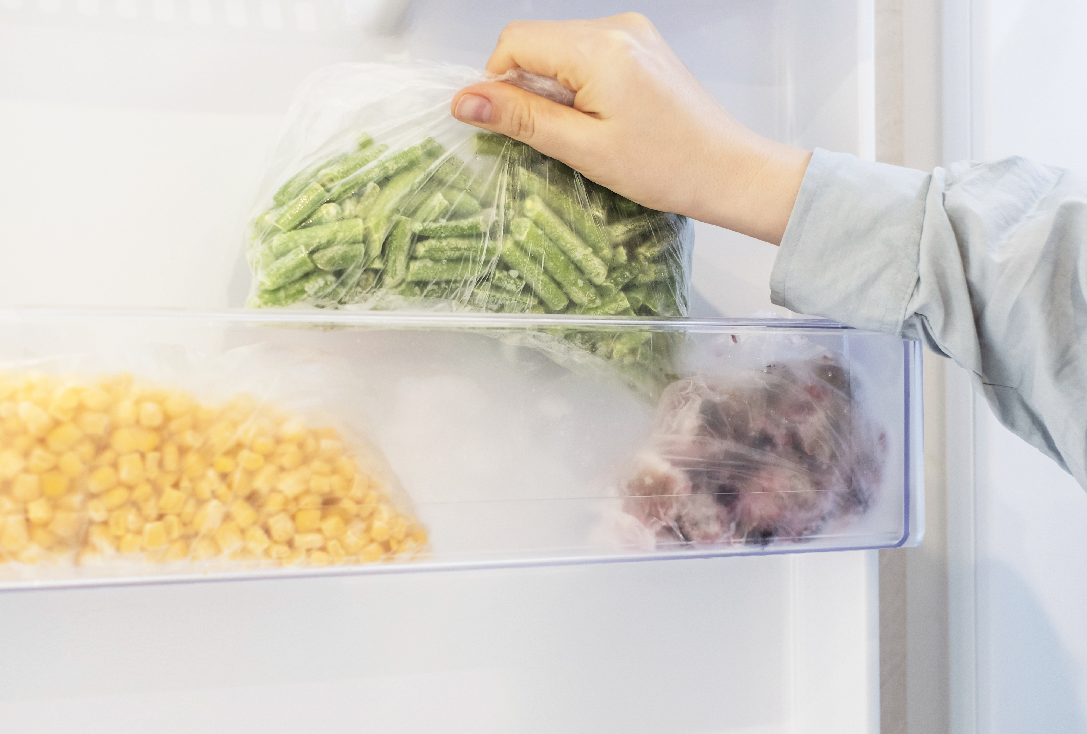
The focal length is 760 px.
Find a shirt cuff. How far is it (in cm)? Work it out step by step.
Position in the image: (852, 243)
Edge pixels: (835, 319), (872, 163)
Size in the image = √((872 − 835)² + (319 − 163)²) = 160 px
Real size ≈ 6.9 cm
Distance from the camera = focal length × real size / size in the image = 760 × 6.9 / 160 = 32.8 cm
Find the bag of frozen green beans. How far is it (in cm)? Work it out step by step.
Position in the image: (446, 212)
Edge pixels: (270, 169), (687, 264)
Size in the image = √((687 − 270)² + (264 − 169)²) = 428 px
Real size ≈ 18.9 cm
Distance from the camera = focal length × real size / size in the image = 760 × 18.9 / 428 = 33.6 cm
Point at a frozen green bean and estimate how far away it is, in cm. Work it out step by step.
Position in the image: (318, 237)
Edge pixels: (268, 246), (363, 228)
Size in the image = √((363 − 268)² + (246 − 228)²) = 97 px
Real size ≈ 4.1 cm
Distance from the camera = focal length × real size / size in the image = 760 × 4.1 / 97 = 32.1 cm
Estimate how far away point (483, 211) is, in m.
0.333
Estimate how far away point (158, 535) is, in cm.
30.2
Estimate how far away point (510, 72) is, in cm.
33.9
